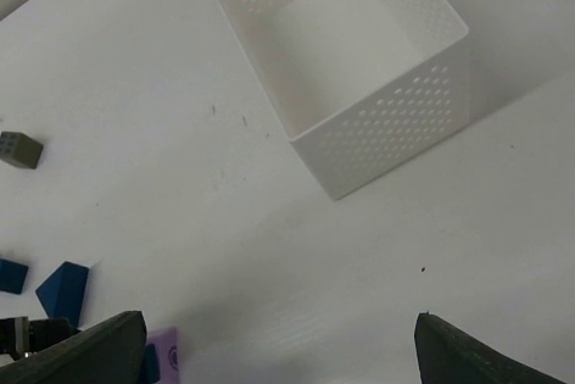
**The white perforated tray near column 383, row 109: nearer than 8.1 centimeters to the end effector's fingertips?
A: No
B: Yes**
A

